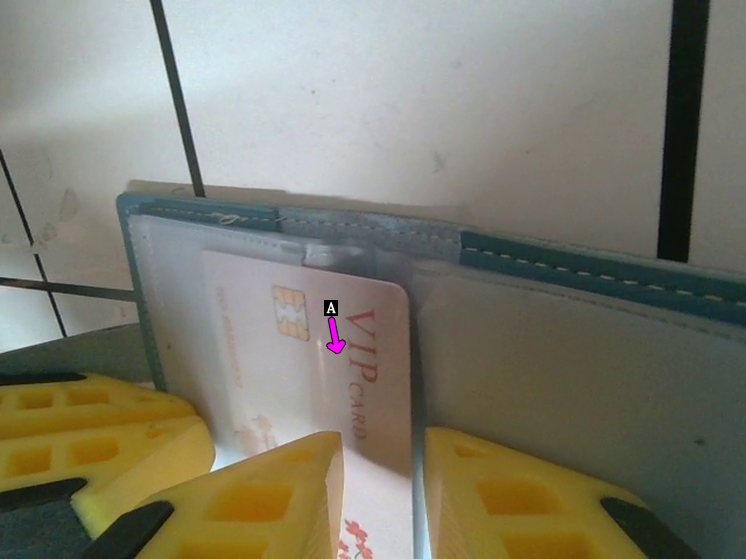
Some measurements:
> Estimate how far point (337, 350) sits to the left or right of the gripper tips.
9 mm to the left
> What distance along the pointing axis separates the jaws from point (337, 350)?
11 mm
